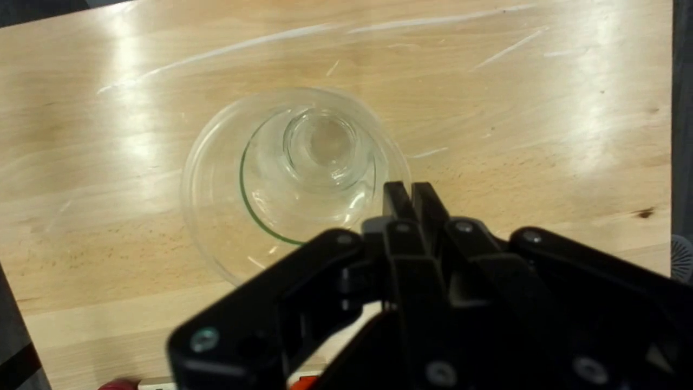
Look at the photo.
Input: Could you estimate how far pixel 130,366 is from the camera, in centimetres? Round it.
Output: 46 centimetres or so.
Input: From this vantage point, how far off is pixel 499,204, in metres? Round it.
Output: 0.41 metres from the camera.
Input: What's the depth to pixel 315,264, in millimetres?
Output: Pixel 315,264 sits about 108 millimetres away.
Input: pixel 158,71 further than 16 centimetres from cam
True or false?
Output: True.
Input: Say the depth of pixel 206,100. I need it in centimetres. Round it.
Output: 39 centimetres from the camera.
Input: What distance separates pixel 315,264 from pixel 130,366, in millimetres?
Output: Best guess: 458 millimetres.
